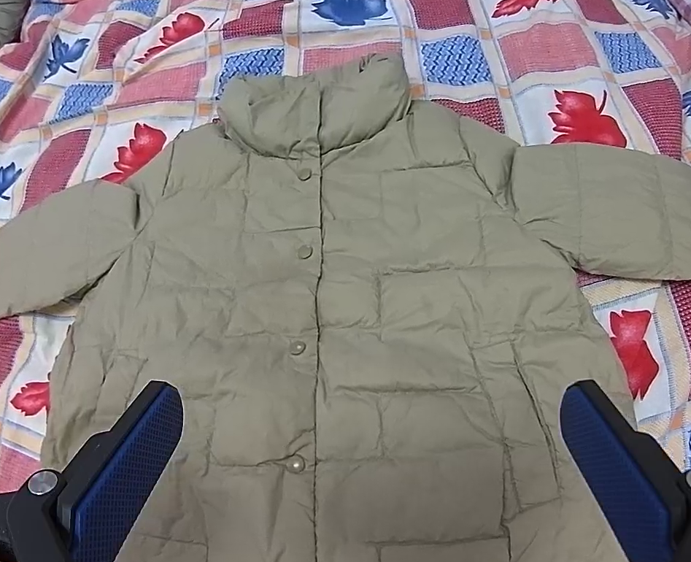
How far from the camera would you say the spot at (588, 21) is? I need it in inches.
Judging by eye, the spot at (588, 21) is 21.8 in from the camera.
How much distance lies between the spot at (588, 21) and the spot at (85, 136), point to point? I need it in inches.
A string stretched from the spot at (588, 21) to the spot at (85, 136) would measure 32.1 in.
In this picture, how far from the camera is the spot at (453, 408)? I need it in inches.
The depth of the spot at (453, 408) is 14.0 in.
Q: distance between the spot at (453, 408) and the spot at (473, 172)? I need it in inches.
distance from the spot at (453, 408) to the spot at (473, 172) is roughly 9.9 in
Of the spot at (340, 297) and the spot at (85, 136), which sits deeper in the scene?
Depth comparison of the spot at (340, 297) and the spot at (85, 136): the farther is the spot at (85, 136).
Range to the spot at (473, 172)? I need it in inches.
The depth of the spot at (473, 172) is 18.2 in.
